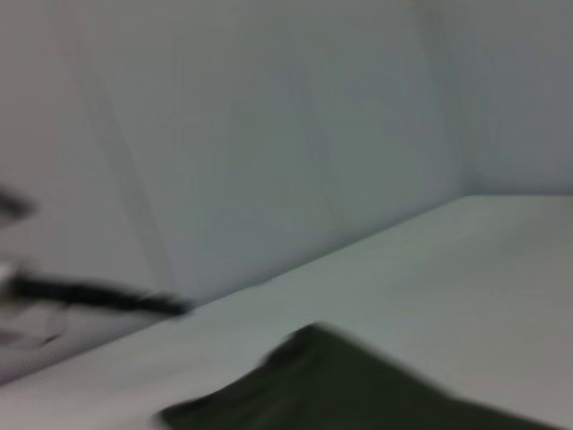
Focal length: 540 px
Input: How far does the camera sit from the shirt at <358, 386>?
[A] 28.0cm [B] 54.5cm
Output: [B]
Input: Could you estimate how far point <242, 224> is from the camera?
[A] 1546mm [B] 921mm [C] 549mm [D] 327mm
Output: [B]
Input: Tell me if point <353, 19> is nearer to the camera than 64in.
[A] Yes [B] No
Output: [A]
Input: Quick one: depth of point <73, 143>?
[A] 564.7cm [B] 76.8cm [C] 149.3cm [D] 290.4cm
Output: [B]
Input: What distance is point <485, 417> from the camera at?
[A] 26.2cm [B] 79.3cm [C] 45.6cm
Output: [C]
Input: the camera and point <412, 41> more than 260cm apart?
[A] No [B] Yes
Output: [A]
